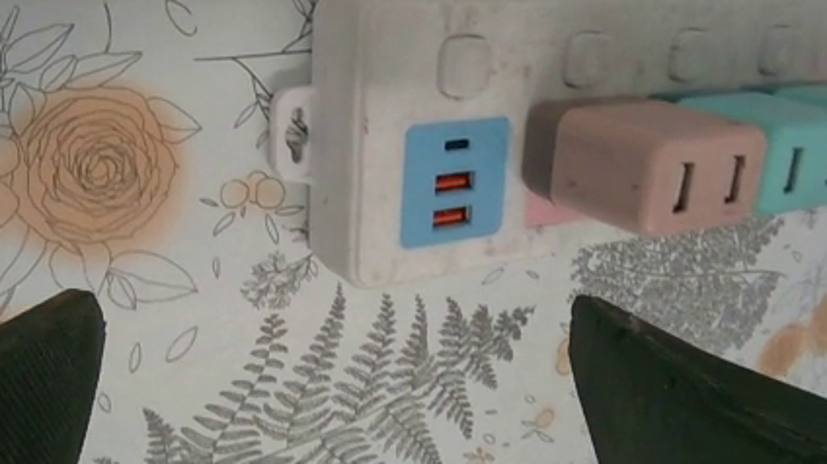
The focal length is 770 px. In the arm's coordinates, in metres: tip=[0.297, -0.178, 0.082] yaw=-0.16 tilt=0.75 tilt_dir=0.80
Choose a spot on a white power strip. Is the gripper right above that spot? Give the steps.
White power strip: at (404, 59)
Where the gripper would land: (212, 216)
Gap right in the picture: about 0.040 m
Gap up in the picture: about 0.043 m
Picture right, in the arm's axes = (cos(yaw), sin(yaw)) = (cos(-0.16), sin(-0.16)) = (0.987, -0.159)
Picture up, in the arm's axes = (-sin(yaw), cos(yaw)) = (0.159, 0.987)
Move = gap right * picture right + gap up * picture up = 0.040 * (0.987, -0.159) + 0.043 * (0.159, 0.987) = (0.046, 0.036) m
Target = tip + move = (0.297, -0.178) + (0.046, 0.036) = (0.343, -0.142) m
Distance to move = sqrt(0.046^2 + 0.036^2) = 0.058 m
Lined up (within 0.02 m)? 0.058 >= 0.02, so no
